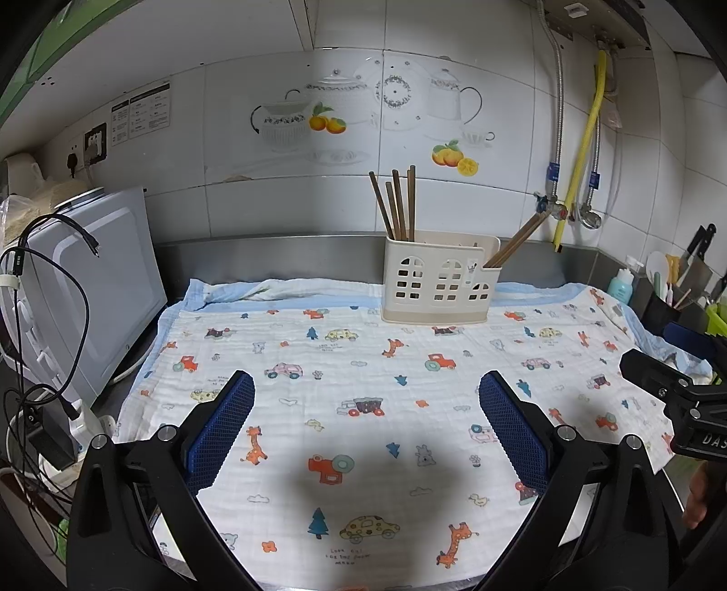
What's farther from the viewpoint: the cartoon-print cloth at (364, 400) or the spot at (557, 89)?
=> spot at (557, 89)
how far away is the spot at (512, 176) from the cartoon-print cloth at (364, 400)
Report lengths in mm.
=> 521
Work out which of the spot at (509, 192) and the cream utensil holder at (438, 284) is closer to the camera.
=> cream utensil holder at (438, 284)
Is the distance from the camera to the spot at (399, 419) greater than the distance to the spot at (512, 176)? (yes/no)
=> No.
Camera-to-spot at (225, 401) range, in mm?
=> 81
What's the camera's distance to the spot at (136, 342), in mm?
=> 365
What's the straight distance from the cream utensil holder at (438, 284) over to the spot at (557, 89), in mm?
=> 554
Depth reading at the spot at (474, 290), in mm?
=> 438
